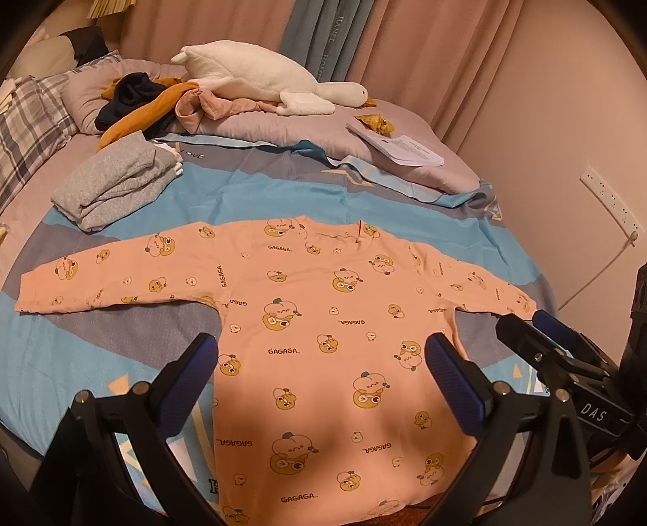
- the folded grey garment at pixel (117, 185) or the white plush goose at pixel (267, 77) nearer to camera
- The folded grey garment
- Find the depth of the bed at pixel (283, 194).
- 45.0 cm
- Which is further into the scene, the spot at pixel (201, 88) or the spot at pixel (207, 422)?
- The spot at pixel (201, 88)
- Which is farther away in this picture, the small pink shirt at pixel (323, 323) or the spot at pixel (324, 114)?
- The spot at pixel (324, 114)
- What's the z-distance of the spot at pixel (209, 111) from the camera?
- 48.4 cm
